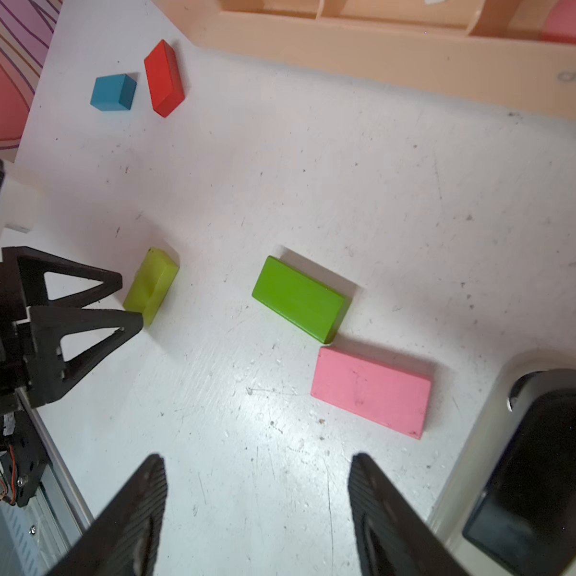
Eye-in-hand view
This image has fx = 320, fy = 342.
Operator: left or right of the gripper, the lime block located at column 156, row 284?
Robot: I'd say left.
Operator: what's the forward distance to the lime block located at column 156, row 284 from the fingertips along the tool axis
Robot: About 18.5 cm, forward only.
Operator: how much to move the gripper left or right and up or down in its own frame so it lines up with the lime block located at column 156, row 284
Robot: It's 9.3 cm to the left and 3.3 cm down in the gripper's frame.
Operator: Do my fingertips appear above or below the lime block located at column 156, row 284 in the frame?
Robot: In the frame, the fingertips are below the lime block located at column 156, row 284.
